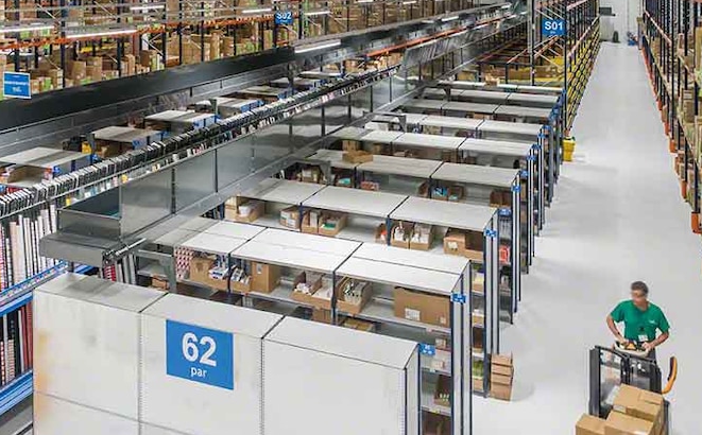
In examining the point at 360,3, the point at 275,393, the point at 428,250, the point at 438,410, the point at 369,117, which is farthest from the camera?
the point at 360,3

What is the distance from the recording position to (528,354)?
8.03 metres

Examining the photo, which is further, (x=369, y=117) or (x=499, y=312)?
(x=369, y=117)

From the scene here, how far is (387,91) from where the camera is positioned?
458 inches

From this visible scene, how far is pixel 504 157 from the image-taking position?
11066 mm

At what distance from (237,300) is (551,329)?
133 inches

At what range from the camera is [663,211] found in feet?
43.6

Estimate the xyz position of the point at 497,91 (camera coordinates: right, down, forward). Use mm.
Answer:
(2729, -2358, 15794)

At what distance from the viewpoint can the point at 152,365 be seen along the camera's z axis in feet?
16.1

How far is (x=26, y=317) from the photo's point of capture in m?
6.09

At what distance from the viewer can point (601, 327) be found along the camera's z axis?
344 inches

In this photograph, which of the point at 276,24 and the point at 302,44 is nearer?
the point at 302,44

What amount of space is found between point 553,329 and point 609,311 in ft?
3.02

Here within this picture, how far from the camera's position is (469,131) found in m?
12.3

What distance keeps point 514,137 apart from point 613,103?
545 inches

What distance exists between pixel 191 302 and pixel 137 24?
5440 millimetres

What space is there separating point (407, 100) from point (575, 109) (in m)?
9.05

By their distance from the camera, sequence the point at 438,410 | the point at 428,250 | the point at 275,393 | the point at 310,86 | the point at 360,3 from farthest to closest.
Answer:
the point at 360,3
the point at 310,86
the point at 428,250
the point at 438,410
the point at 275,393

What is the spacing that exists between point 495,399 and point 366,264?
5.68ft

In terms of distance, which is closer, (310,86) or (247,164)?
(247,164)

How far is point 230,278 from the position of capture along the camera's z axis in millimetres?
6937

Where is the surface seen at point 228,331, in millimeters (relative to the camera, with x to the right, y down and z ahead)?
(-696, 650, 4689)

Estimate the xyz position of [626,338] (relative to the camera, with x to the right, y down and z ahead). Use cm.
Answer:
(225, 100, 701)
